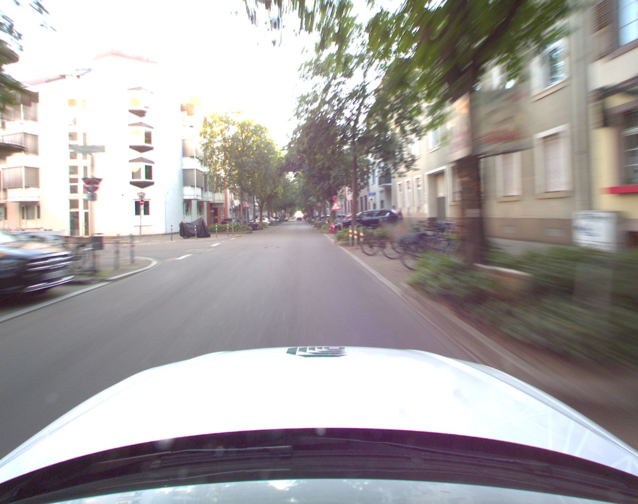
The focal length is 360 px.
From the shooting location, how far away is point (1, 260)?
20.5ft

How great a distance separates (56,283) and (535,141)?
14759 millimetres

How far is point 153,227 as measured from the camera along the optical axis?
28663mm

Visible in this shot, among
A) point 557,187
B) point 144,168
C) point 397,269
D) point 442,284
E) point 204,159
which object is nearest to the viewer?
point 442,284

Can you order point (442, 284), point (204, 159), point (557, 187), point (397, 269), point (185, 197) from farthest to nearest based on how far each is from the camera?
point (204, 159) > point (185, 197) > point (557, 187) > point (397, 269) > point (442, 284)

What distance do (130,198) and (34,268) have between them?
2375cm

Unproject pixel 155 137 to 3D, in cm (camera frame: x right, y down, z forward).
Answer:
(-1362, -940, 2837)

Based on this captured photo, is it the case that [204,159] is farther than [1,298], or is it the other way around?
[204,159]

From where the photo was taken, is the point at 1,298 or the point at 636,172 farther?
the point at 636,172

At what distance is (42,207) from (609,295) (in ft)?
124

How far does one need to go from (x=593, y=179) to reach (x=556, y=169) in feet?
5.60

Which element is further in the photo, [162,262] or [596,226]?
[162,262]

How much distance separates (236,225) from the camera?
34063 mm

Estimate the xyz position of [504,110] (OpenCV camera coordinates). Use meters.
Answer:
(2.50, -1.90, 4.69)

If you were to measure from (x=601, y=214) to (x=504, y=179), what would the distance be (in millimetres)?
5551

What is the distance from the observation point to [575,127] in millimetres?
10703

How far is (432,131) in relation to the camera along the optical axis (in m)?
6.93

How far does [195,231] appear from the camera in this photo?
25808mm

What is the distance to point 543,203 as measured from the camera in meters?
12.5

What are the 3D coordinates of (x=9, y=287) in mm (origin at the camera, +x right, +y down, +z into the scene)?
(-5509, 602, 6323)

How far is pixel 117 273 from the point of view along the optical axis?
980cm

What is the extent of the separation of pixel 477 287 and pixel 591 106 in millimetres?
8908

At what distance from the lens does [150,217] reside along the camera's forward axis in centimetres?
2880
